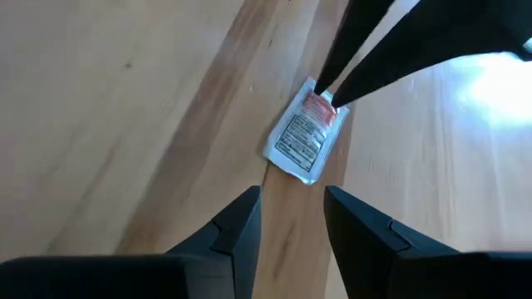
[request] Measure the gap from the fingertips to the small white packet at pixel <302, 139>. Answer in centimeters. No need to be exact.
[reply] approx 4 cm
